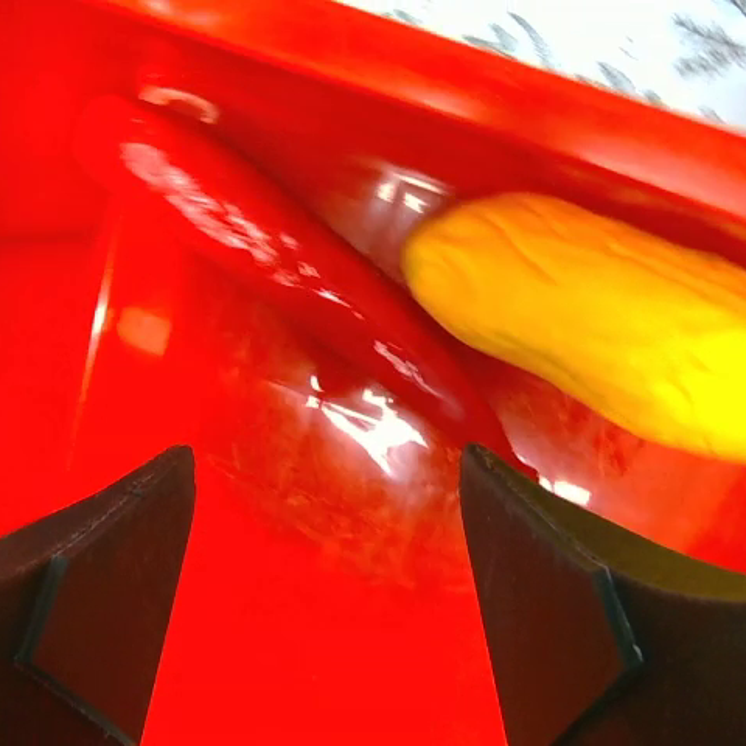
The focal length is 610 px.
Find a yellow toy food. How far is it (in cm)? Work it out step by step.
Location: (695, 353)
Edge pixels: (597, 411), (659, 238)
Size in pixels = √((659 - 597)² + (411 - 238)²) = 184 px
True size ≈ 4.4 cm
Distance = focal length · true size / size in pixels = 610 · 4.4 / 184 = 14.6 cm
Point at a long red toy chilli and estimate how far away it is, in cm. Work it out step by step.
Location: (226, 210)
Edge pixels: (86, 112), (487, 404)
Size in pixels = √((487 - 86)² + (404 - 112)²) = 496 px
True size ≈ 14.1 cm
Distance = focal length · true size / size in pixels = 610 · 14.1 / 496 = 17.3 cm
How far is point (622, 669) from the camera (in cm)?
6.5
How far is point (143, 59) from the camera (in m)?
0.17
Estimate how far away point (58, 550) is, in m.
0.08
